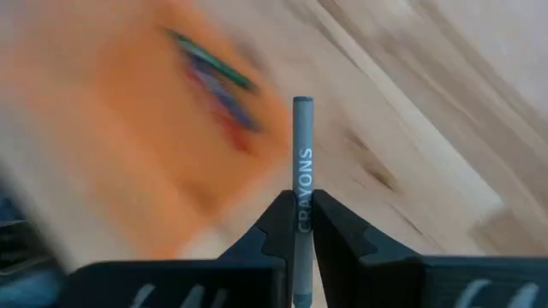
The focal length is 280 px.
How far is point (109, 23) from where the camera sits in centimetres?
23.5

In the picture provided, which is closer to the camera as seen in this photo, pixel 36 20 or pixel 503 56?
pixel 503 56

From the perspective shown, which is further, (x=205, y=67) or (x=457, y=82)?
(x=205, y=67)

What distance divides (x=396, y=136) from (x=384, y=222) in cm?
6.3

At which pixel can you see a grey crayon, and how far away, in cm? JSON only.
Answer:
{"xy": [301, 158], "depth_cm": 9.5}

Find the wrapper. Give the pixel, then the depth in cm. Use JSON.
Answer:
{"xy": [301, 204], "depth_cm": 9.6}

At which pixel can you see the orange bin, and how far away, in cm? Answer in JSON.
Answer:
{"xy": [120, 136], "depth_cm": 23.9}

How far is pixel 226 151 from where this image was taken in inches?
8.71

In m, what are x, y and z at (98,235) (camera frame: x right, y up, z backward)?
(-0.164, -0.073, -0.248)

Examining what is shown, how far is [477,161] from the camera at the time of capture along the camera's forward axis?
0.189m

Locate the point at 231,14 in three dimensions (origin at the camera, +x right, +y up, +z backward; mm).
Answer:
(-37, 109, -216)

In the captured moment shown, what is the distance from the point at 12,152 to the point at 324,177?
294mm

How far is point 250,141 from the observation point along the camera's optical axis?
217mm

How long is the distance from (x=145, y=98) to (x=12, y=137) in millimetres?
147

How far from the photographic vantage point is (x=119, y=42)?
0.768 ft

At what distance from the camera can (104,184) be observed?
24.4 cm

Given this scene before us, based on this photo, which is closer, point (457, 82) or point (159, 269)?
point (159, 269)

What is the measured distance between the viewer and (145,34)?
230 mm

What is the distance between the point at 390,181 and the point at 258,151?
0.328 feet

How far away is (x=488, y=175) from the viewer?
18.8 cm
